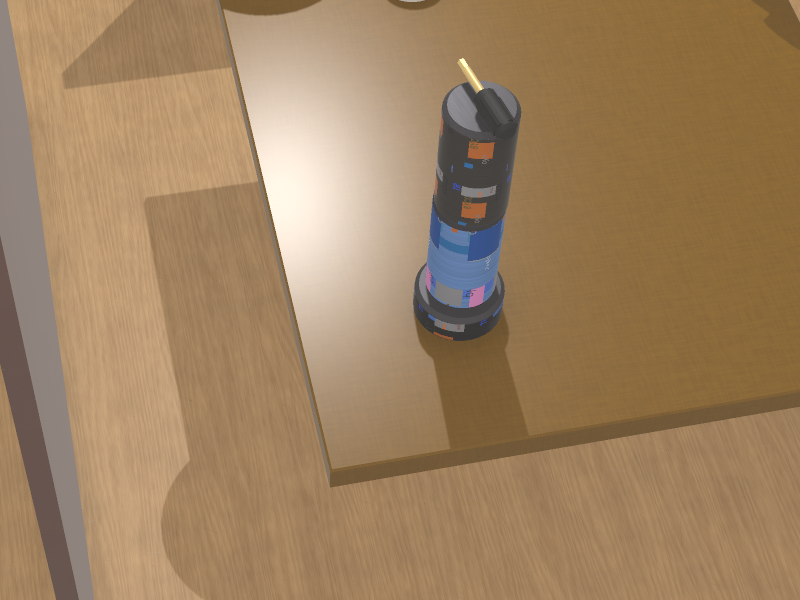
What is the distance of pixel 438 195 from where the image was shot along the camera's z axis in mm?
1547

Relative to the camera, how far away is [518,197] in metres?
1.785

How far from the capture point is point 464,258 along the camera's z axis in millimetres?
1590

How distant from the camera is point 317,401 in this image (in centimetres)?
162.8

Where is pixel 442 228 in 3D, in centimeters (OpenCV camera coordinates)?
(3.7, -6.3, 157.2)

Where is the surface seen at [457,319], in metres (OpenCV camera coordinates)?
(0.053, 0.018, 1.648)

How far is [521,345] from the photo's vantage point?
1.675m

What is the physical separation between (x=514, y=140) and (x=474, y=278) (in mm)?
174

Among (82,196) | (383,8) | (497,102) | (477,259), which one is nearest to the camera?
(497,102)

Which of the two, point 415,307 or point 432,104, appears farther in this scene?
point 432,104

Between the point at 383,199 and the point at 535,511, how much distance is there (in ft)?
2.145

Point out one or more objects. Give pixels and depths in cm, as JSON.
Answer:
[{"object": "screwdriver", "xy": [490, 107], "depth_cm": 144.8}]

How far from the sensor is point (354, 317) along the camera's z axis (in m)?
1.687

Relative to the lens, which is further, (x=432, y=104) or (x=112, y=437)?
(x=112, y=437)

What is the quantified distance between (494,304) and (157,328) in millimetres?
874

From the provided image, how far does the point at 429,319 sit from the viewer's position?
1661 millimetres

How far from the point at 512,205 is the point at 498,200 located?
0.246 m

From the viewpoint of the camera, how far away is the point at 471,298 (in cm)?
163.9
